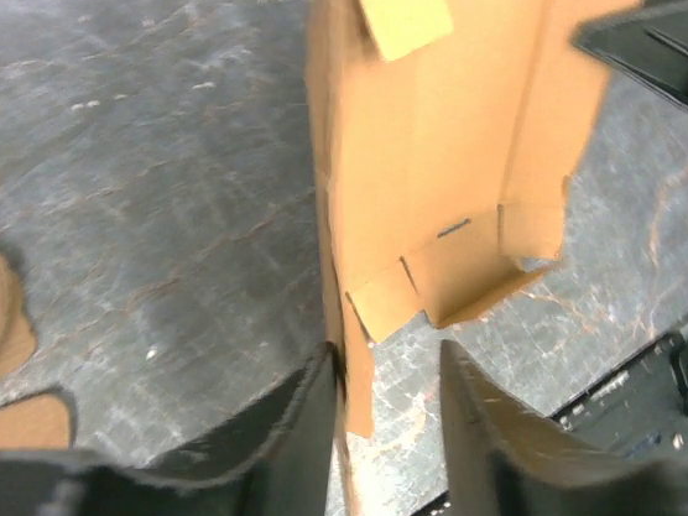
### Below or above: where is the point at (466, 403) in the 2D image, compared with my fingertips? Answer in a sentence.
The point at (466, 403) appears below the fingertips in the 2D image.

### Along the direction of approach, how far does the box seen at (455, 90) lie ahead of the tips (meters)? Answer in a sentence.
In the pointing direction, the distance still to close between the jaws and the box seen at (455, 90) is 0.177m.

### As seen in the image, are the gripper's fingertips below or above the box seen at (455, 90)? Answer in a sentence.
In the image, the gripper's fingertips are below the box seen at (455, 90).

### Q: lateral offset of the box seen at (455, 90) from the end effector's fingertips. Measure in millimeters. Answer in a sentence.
Lining my fingers up with the box seen at (455, 90) takes a sideways move of 36mm right.

